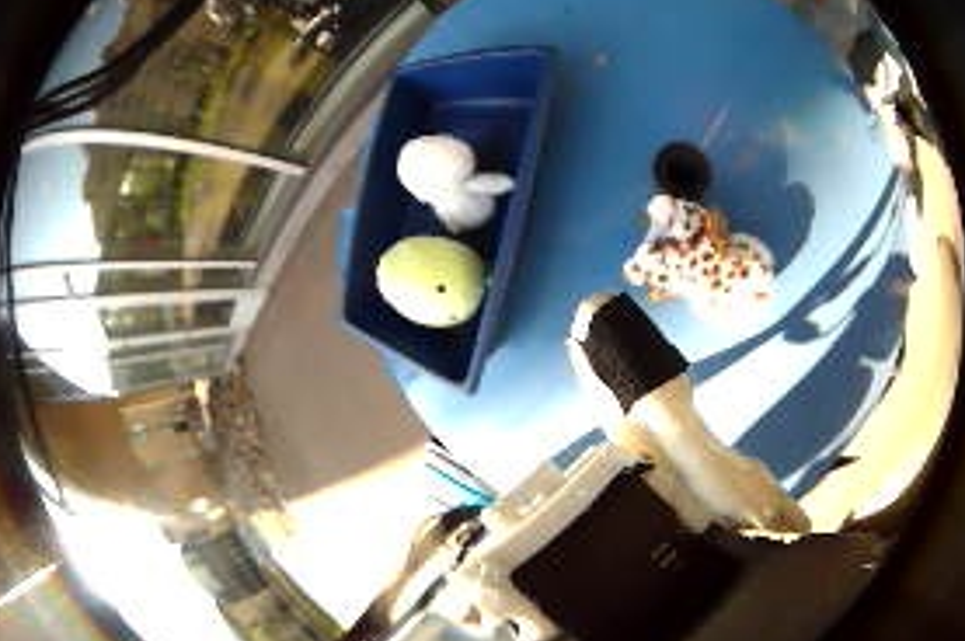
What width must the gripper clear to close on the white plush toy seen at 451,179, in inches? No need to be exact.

A grasp on the white plush toy seen at 451,179 requires a jaw opening of about 3in.

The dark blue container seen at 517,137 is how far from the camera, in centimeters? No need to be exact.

In this image, the depth of the dark blue container seen at 517,137 is roughly 32cm.

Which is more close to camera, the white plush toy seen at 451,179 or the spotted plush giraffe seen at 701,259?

Of the white plush toy seen at 451,179 and the spotted plush giraffe seen at 701,259, the one in front from the camera's view is the spotted plush giraffe.

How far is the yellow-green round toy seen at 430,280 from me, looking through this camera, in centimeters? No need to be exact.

The distance from the camera to the yellow-green round toy seen at 430,280 is 28cm.

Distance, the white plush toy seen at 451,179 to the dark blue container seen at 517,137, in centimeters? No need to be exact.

The 3D distance between the white plush toy seen at 451,179 and the dark blue container seen at 517,137 comes to 13cm.

